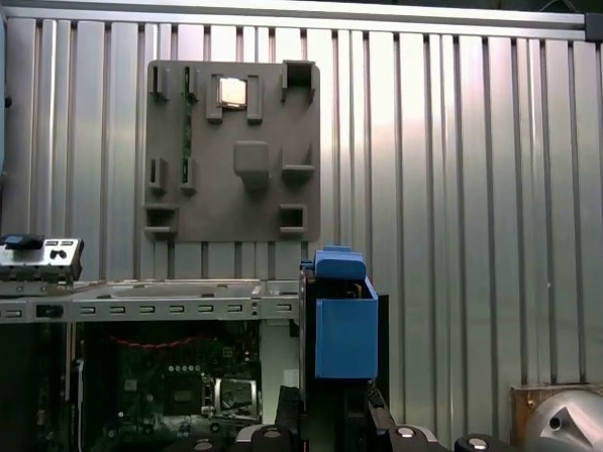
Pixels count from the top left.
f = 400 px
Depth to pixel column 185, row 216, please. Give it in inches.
18.5 in.
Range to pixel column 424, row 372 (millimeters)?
484 mm.
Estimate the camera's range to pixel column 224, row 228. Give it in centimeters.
47.2 cm.
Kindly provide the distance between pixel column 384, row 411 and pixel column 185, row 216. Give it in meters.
0.383 m.
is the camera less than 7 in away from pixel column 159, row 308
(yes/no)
No.
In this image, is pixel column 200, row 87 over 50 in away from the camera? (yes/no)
No.
